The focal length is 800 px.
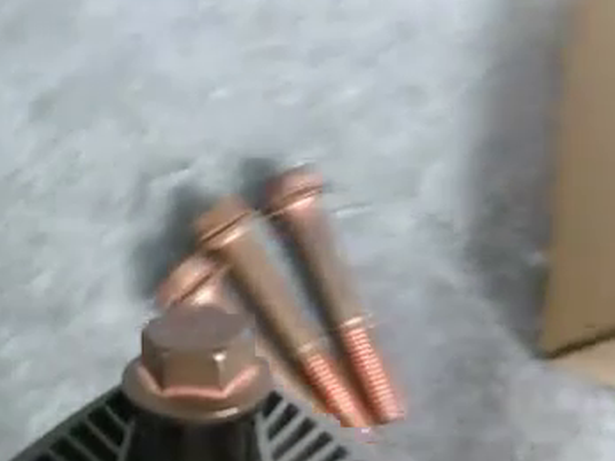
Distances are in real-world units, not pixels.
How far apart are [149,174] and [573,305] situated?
0.133 meters

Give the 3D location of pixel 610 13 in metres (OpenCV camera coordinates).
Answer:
(0.106, -0.076, 0.300)

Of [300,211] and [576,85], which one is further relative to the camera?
[576,85]

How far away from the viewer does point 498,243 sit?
0.269 meters

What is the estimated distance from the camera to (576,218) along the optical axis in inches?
10.51

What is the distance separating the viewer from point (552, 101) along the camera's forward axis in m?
0.306

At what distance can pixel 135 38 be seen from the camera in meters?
0.242

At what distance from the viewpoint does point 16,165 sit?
0.692 ft

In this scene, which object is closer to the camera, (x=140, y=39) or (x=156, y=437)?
(x=156, y=437)

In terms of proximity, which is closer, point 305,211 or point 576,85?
point 305,211

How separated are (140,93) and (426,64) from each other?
0.345 ft

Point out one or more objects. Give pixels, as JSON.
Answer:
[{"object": "bolt", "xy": [195, 364]}]

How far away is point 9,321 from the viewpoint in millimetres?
194

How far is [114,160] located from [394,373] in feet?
0.332

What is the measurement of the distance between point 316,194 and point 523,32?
0.130 meters

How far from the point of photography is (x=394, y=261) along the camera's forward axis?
249mm

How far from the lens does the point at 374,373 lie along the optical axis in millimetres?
224

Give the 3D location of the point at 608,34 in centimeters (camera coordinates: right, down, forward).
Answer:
(10.4, -6.8, 29.6)
